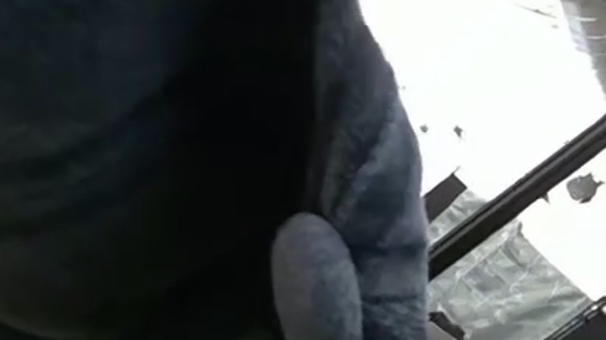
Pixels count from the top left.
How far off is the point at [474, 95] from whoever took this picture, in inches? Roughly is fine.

Approx. 158 in

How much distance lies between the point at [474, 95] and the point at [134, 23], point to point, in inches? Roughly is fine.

Approx. 166 in

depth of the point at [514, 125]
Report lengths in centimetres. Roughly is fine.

Approx. 391 cm

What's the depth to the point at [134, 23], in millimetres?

Approx. 93 mm

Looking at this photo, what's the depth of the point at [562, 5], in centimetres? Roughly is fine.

Approx. 316 cm

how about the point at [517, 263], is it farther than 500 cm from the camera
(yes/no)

No

